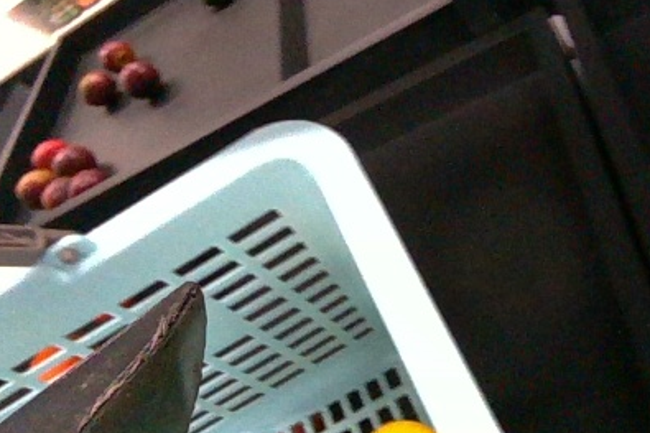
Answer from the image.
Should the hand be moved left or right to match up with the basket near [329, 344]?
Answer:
left
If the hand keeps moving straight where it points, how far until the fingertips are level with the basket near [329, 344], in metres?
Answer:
approximately 0.212 metres
